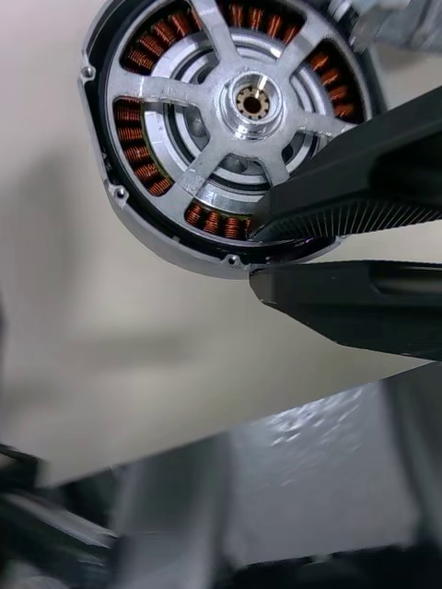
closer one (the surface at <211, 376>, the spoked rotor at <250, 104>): spoked rotor at <250, 104>
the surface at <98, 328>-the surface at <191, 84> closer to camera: surface at <191, 84>
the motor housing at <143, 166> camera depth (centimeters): 9.4
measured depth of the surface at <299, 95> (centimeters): 9.3
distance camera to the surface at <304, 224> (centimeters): 7.6
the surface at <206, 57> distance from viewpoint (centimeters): 9.5
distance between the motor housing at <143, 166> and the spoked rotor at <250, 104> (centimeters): 3.1
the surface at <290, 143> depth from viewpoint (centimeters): 9.5
